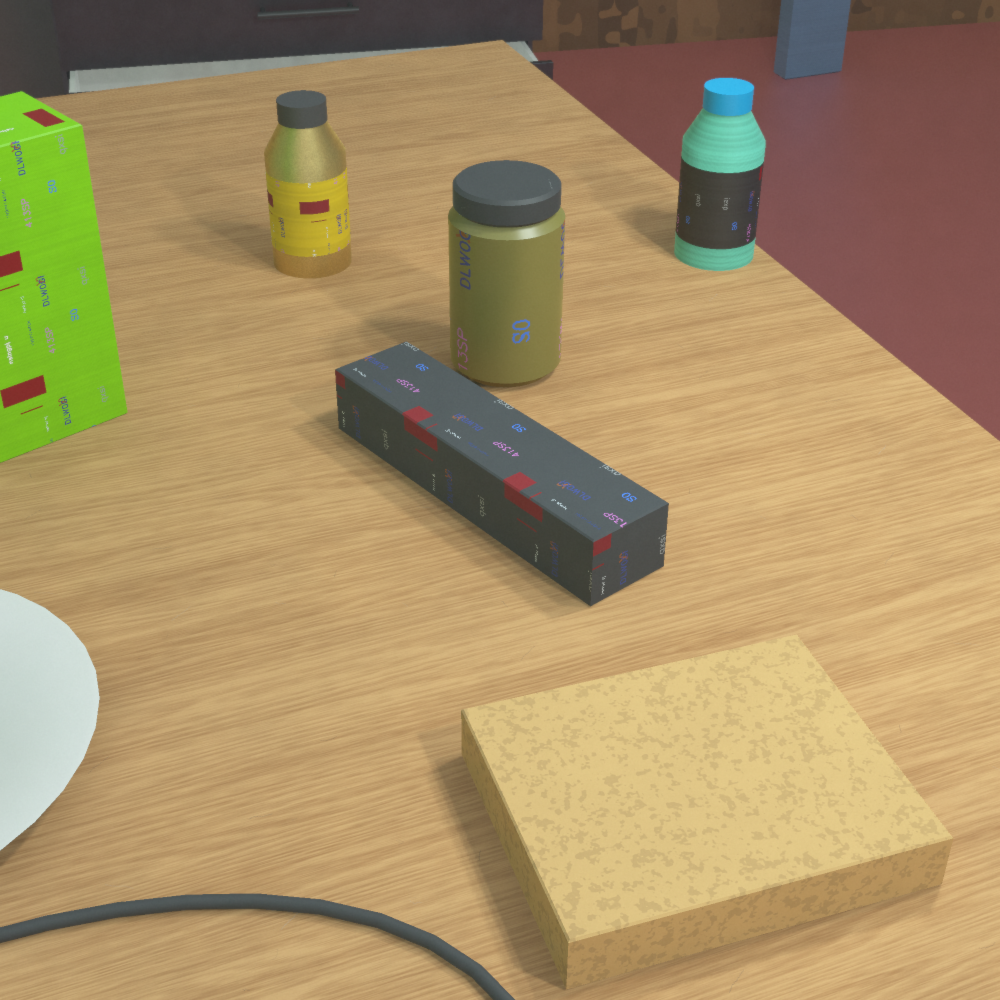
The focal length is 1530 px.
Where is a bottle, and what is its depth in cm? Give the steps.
Pixel: (720, 180)
Edge pixels: (711, 270), (730, 78)
Apparent span = sqrt((730 - 711)**2 + (270 - 78)**2) = 193 px
Physical span ~ 11.8 cm
Distance = focal length * physical span / apparent span = 1530 * 11.8 / 193 = 93.5 cm
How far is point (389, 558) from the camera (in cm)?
71.9
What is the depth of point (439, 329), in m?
0.905
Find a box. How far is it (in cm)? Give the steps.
Pixel: (504, 471)
Edge pixels: (464, 516), (532, 420)
Apparent span = sqrt((532 - 464)**2 + (516 - 420)**2) = 118 px
Physical span ~ 5.8 cm
Distance = focal length * physical span / apparent span = 1530 * 5.8 / 118 = 75.2 cm
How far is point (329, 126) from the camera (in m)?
0.927
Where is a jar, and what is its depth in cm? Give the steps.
Pixel: (506, 272)
Edge pixels: (506, 160), (506, 386)
Apparent span = 386 - 160 = 226 px
Physical span ~ 12.2 cm
Distance = focal length * physical span / apparent span = 1530 * 12.2 / 226 = 82.6 cm
